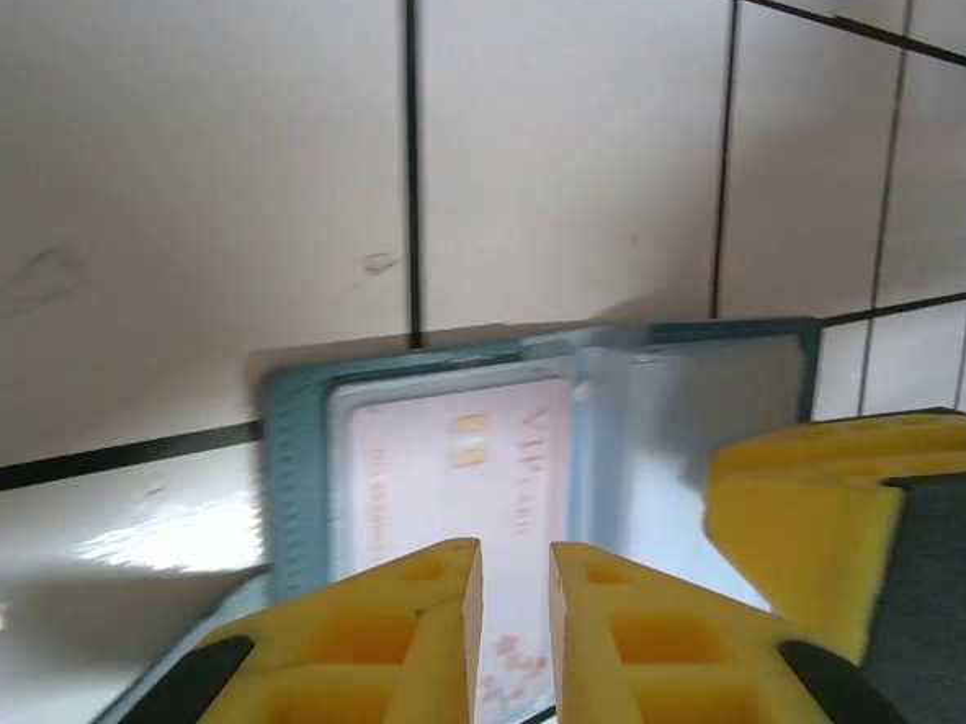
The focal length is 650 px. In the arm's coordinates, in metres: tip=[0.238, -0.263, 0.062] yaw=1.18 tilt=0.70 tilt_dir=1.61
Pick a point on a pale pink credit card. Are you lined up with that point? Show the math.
Pale pink credit card: pixel (465, 463)
Where the gripper would land if it went straight down: (375, 471)
Error right in the picture ≈ 0.020 m
Error up in the picture ≈ -0.002 m
Picture right, in the arm's axes = (cos(yaw), sin(yaw)) = (cos(1.18), sin(1.18)) = (0.381, 0.925)
Picture up, in the arm's axes = (-sin(yaw), cos(yaw)) = (-0.925, 0.381)
Move = error right · picture right + error up · picture up = 0.020 · (0.381, 0.925) + (-0.002) · (-0.925, 0.381) = (0.009, 0.018) m
New position = tip + move = (0.238, -0.263) + (0.009, 0.018) = (0.247, -0.245) m
Length of the move = √(0.009² + 0.018²) = 0.02012 m
Lined up (within 0.02 m)? 0.02012 ≥ 0.02, so no
